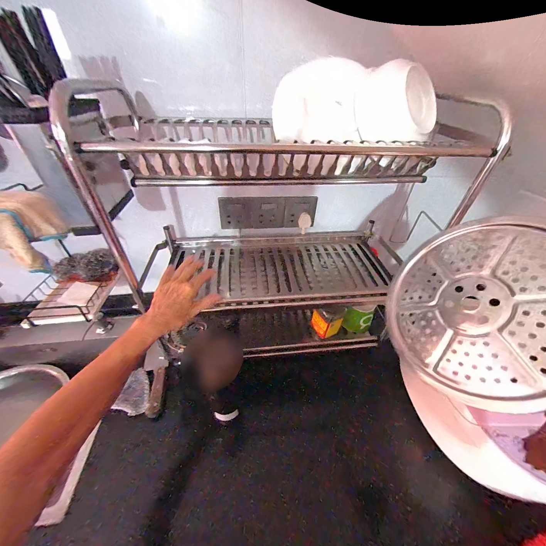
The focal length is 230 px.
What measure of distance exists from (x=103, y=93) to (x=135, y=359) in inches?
17.08

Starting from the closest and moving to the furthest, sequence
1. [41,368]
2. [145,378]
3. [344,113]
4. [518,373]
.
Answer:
[518,373], [344,113], [145,378], [41,368]

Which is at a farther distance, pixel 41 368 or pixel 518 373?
pixel 41 368

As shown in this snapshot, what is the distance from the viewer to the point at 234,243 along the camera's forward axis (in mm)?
629

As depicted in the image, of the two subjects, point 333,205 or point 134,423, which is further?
point 333,205

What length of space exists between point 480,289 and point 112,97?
64.0 cm

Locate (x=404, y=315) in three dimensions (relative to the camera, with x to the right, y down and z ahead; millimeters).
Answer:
(205, 66, 361)

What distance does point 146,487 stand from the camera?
1.370ft

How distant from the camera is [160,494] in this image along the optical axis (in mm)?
415

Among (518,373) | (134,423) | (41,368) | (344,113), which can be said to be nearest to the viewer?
(518,373)

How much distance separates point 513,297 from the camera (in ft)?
0.85

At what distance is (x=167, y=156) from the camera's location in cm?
35.2

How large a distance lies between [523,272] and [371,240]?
0.46 metres

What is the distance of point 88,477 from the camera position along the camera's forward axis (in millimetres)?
429

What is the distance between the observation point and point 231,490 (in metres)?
0.44

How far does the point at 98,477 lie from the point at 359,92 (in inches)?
31.92

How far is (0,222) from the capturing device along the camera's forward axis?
0.38 meters

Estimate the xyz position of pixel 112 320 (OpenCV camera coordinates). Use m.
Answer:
(-0.509, 0.151, 0.733)

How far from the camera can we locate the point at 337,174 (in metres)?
0.42

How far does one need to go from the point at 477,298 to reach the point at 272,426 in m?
0.46

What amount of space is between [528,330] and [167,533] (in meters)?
0.59

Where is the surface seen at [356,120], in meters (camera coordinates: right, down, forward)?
(0.136, -0.246, 0.374)
